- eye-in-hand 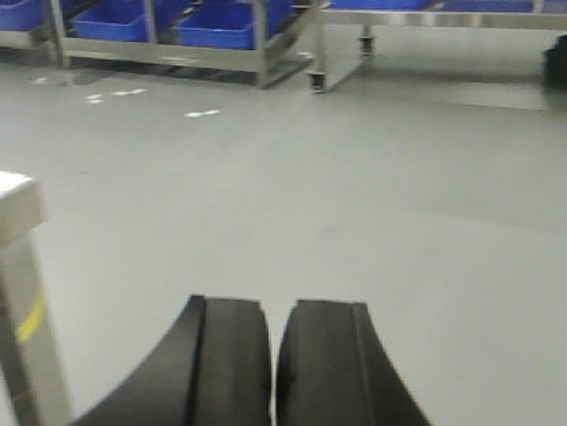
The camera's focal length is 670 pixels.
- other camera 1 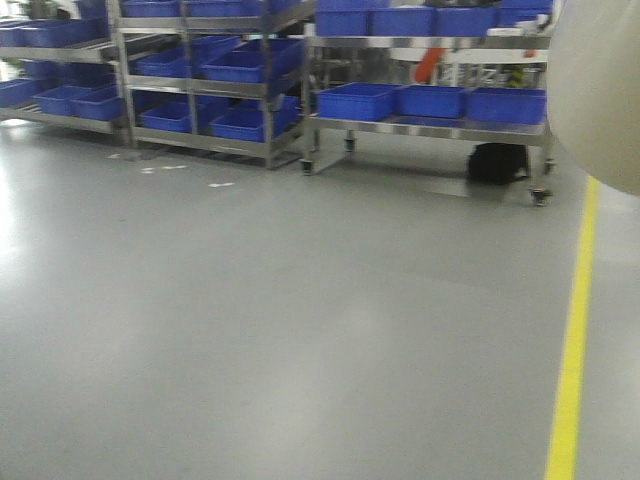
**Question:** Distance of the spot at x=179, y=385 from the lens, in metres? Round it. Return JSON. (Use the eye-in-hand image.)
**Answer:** {"answer_m": 0.1}

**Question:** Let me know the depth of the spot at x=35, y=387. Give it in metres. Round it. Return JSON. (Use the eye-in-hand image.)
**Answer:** {"answer_m": 0.6}

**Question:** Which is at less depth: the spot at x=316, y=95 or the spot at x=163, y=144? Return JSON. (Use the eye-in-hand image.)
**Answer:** {"answer": "spot at x=163, y=144"}

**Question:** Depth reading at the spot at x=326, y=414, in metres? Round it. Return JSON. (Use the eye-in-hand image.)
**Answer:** {"answer_m": 0.1}

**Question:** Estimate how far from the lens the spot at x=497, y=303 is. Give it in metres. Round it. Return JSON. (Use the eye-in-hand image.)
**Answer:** {"answer_m": 1.6}

